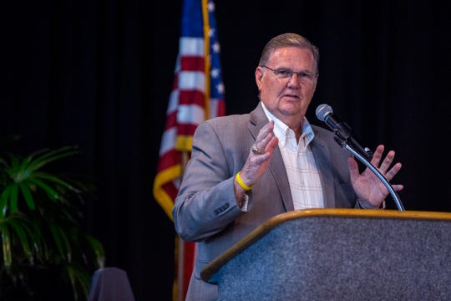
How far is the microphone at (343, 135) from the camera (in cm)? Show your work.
Edges: (318, 106), (370, 159)
Physical size across the view: about 17.6 cm
Size in the image = sqrt((370 - 318)^2 + (159 - 106)^2) = 74 px
Focal length: about 2280 px
Depth = focal length * physical size / size in the image = 2280 * 17.6 / 74 = 542.3 cm
